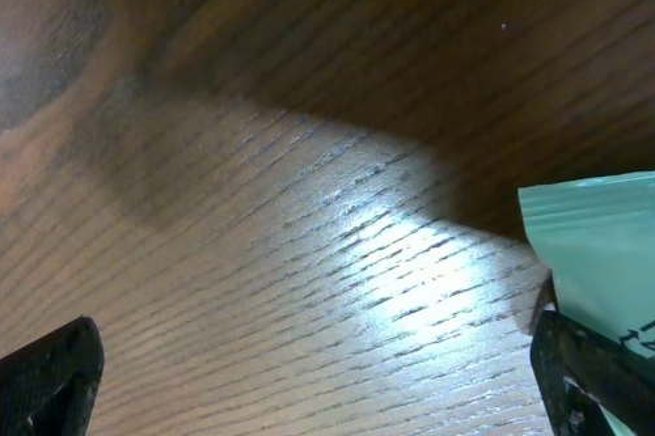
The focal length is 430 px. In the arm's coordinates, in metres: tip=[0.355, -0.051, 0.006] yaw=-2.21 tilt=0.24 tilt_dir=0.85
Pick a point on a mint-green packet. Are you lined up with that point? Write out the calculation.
Mint-green packet: at (629, 232)
Going straight down, the gripper lands at: (326, 304)
Offset right in the picture ≈ 0.057 m
Offset up in the picture ≈ 0.035 m
Picture right, in the arm's axes = (cos(yaw), sin(yaw)) = (cos(-2.21), sin(-2.21)) = (-0.597, -0.803)
Picture up, in the arm's axes = (-sin(yaw), cos(yaw)) = (0.803, -0.597)
Move = offset right × picture right + offset up × picture up = 0.057 × (-0.597, -0.803) + 0.035 × (0.803, -0.597) = (-0.006, -0.067) m
Goal = tip + move = (0.355, -0.051) + (-0.006, -0.067) = (0.349, -0.118) m
Length of the move = √((-0.006)² + (-0.067)²) = 0.067 m
Lined up (within 0.02 m)? 0.067 ≥ 0.02, so no
